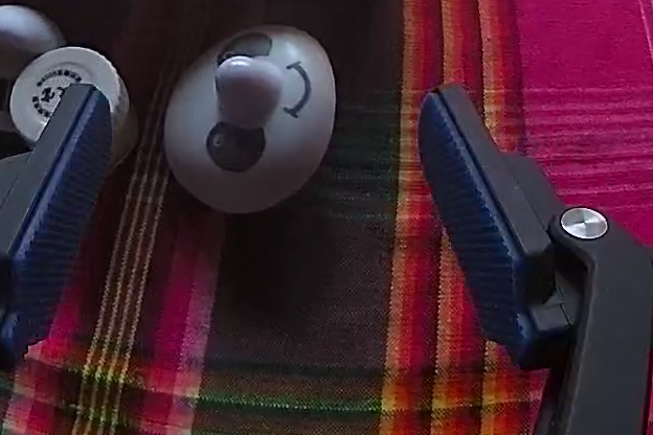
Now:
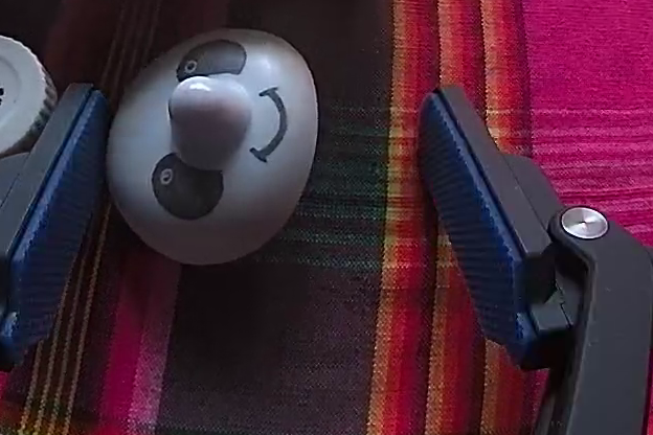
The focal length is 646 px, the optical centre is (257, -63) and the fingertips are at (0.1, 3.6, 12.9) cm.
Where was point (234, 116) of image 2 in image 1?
[268, 85]
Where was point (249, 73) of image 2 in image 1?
[278, 55]
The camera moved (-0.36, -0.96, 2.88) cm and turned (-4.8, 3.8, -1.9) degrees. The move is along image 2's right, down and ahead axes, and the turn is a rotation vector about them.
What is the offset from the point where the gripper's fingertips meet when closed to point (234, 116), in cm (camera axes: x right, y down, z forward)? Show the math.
Same point in image 1: (268, 85)
Lens distortion: small
Corrected for the turn = (268, 85) rotated by (4.8, -3.8, 1.9) degrees = (221, 29)
Disparity in y = 29 − 116 = -87 px
Pixels from centre = 29 − (-63) = 92 px
Depth = (focal length × move down − pixels from centre × move ahead) ÷ disparity = (646 × (-0.96) − 92 × 2.88) ÷ (-87) = (-620.16 − 264.96) ÷ (-87) = -885.12 ÷ (-87) = 10.2 cm
Right of the camera = (x − centre x) × depth ÷ focal length = (234 − 257) × 10.2 ÷ 646 = -0.4 cm
Down from the camera = (y − centre y) × depth ÷ focal length = (116 − (-63)) × 10.2 ÷ 646 = 2.8 cm
From the fingertips = (right, down, depth) − fingertips = (-0.4, 2.8, 10.2) − (0.1, 3.6, 12.9) = (-0.5, -0.8, -2.7) cm
If I closed now, would that point be between the fingertips? maybe
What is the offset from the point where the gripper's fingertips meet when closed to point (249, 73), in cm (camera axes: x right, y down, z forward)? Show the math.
Same point in image 1: (278, 55)
Lens distortion: small
Corrected for the turn = (278, 55) rotated by (4.8, -3.8, 1.9) degrees = (232, 0)
Disparity in y = 0 − 73 = -73 px
Pixels from centre = 0 − (-63) = 63 px
Depth = (focal length × move down − pixels from centre × move ahead) ÷ disparity = (646 × (-0.96) − 63 × 2.88) ÷ (-73) = (-620.16 − 181.44) ÷ (-73) = -801.6 ÷ (-73) = 11.0 cm
Right of the camera = (x − centre x) × depth ÷ focal length = (249 − 257) × 11.0 ÷ 646 = -0.1 cm
Down from the camera = (y − centre y) × depth ÷ focal length = (73 − (-63)) × 11.0 ÷ 646 = 2.3 cm
From the fingertips = (right, down, depth) − fingertips = (-0.1, 2.3, 11.0) − (0.1, 3.6, 12.9) = (-0.2, -1.3, -1.9) cm
If I closed now, would that point be between the fingertips? maybe
